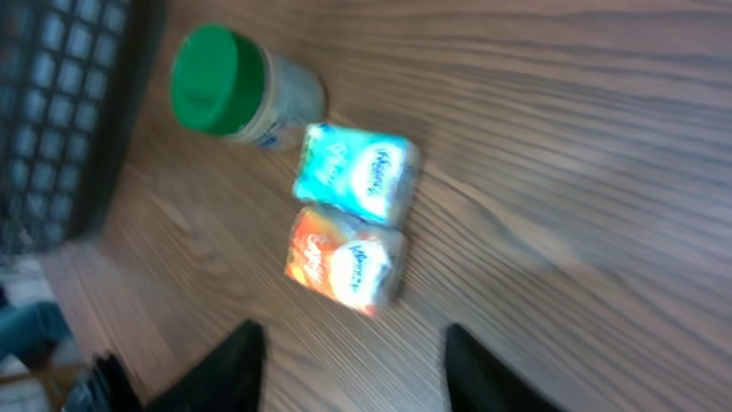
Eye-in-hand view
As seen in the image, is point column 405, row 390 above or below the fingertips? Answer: below
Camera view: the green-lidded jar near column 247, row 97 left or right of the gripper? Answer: left
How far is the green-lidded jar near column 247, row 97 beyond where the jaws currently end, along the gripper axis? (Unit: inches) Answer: around 5.9 in
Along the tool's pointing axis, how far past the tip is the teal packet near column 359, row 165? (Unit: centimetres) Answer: around 13.4 cm
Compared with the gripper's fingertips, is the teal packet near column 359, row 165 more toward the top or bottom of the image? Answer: top
